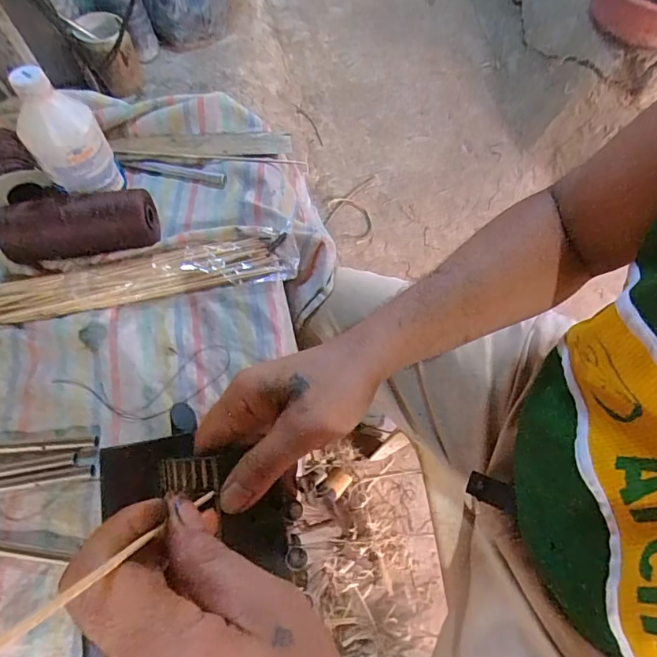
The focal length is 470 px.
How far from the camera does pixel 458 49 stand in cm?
118.2

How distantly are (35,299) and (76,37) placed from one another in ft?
2.007

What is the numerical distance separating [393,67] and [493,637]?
3.872 ft

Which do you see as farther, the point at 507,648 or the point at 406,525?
the point at 406,525

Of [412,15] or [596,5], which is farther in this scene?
[412,15]

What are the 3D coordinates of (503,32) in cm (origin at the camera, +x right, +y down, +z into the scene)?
(45.0, -76.2, 114.9)

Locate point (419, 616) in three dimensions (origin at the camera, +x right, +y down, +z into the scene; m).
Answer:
(0.165, 0.507, 0.841)

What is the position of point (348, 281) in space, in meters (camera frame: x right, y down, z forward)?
(0.025, -0.059, 0.561)

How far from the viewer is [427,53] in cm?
116.0

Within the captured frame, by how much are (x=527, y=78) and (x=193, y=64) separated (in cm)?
77.0

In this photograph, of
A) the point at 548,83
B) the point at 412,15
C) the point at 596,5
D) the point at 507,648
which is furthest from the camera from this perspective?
the point at 412,15

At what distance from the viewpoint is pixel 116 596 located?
0.154m

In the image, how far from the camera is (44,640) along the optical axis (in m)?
0.390

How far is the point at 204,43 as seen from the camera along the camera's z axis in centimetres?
99.0

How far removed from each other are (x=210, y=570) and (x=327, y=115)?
1.102 m

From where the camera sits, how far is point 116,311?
1.686 feet

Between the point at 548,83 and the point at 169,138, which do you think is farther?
the point at 548,83

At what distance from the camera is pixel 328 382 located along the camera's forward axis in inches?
10.76

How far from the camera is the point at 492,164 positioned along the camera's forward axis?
3.687ft

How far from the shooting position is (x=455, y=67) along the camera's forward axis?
3.868 feet

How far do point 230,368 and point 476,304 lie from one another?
26.5cm

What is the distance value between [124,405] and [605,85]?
1155mm

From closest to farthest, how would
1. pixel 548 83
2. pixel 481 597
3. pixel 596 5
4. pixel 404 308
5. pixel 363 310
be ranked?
pixel 404 308, pixel 481 597, pixel 363 310, pixel 596 5, pixel 548 83
